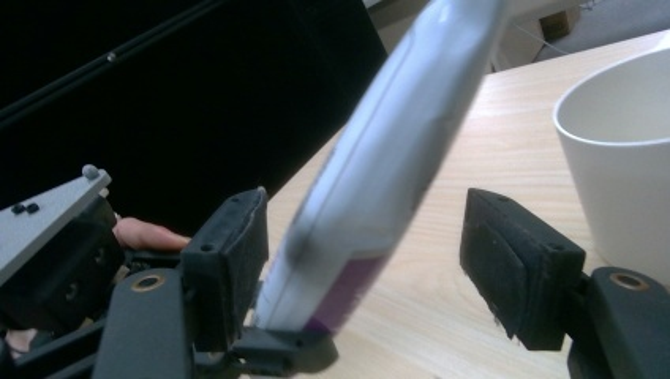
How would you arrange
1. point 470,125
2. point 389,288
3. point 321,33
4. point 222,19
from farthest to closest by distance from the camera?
point 321,33 > point 222,19 > point 470,125 > point 389,288

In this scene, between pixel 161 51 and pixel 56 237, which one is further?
pixel 161 51

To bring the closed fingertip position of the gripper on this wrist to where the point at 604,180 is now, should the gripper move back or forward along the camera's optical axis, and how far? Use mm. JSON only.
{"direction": "forward", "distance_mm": 42}

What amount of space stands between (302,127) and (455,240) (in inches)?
51.00

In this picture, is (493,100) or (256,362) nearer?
(256,362)

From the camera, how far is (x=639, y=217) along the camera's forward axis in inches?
6.11

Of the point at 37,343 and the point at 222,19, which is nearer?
the point at 37,343

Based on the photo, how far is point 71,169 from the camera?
1008 mm

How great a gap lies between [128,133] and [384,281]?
110.2 centimetres

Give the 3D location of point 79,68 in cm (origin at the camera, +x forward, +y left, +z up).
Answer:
(101.3, 75.7, 36.0)

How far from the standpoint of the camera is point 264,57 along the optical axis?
1.392m

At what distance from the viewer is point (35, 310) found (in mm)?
129

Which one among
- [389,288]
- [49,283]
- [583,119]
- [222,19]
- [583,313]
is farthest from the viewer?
[222,19]

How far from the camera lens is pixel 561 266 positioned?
6.4 centimetres

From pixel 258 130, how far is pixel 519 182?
47.69 inches

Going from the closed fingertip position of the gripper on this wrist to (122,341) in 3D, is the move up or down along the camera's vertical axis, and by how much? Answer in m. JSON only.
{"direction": "down", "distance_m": 0.017}

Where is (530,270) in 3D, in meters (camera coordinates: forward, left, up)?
(0.068, -0.039, -0.016)

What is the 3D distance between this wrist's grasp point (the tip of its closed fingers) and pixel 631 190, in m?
0.125

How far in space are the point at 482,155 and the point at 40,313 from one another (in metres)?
0.350

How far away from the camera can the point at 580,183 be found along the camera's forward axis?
0.570 feet

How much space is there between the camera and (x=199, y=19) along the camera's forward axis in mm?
1237

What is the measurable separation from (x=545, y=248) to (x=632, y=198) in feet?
0.411

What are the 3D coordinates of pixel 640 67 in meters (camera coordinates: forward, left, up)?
(0.170, -0.153, 0.061)

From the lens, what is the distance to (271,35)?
1.407 m

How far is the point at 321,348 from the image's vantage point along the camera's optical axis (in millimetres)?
131

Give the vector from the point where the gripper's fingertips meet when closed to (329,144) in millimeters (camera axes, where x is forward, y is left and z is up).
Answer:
(504, 18, 87)

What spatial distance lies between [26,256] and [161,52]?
1.238 m
